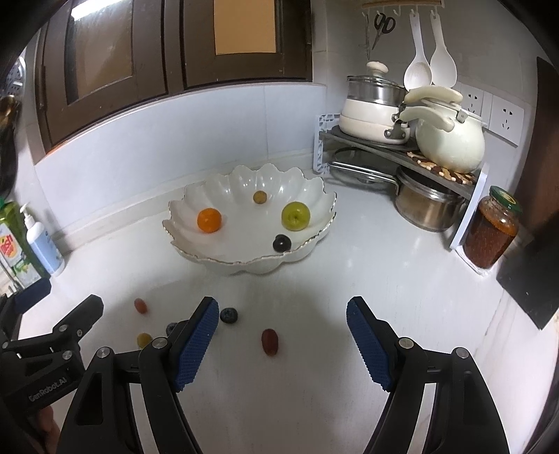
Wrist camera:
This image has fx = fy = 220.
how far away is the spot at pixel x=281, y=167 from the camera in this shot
In this image, the depth of the spot at pixel x=281, y=167 is roughly 550 mm.
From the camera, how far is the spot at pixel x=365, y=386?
By my estimate, the spot at pixel x=365, y=386 is 180 mm from the camera.
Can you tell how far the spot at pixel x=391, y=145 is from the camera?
The depth of the spot at pixel x=391, y=145 is 377 mm.
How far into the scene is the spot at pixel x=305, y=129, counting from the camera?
In this image, the depth of the spot at pixel x=305, y=129 is roughly 527 mm.
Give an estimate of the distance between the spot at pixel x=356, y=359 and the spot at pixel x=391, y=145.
As the crow flies, the spot at pixel x=356, y=359 to the spot at pixel x=391, y=145 is 399 mm.
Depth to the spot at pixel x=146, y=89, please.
By my estimate, the spot at pixel x=146, y=89 is 326 mm from the camera.
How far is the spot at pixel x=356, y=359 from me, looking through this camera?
The estimated depth of the spot at pixel x=356, y=359 from the camera is 205 mm.
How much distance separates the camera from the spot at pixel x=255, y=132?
The distance from the camera to the spot at pixel x=255, y=132 is 471 mm.
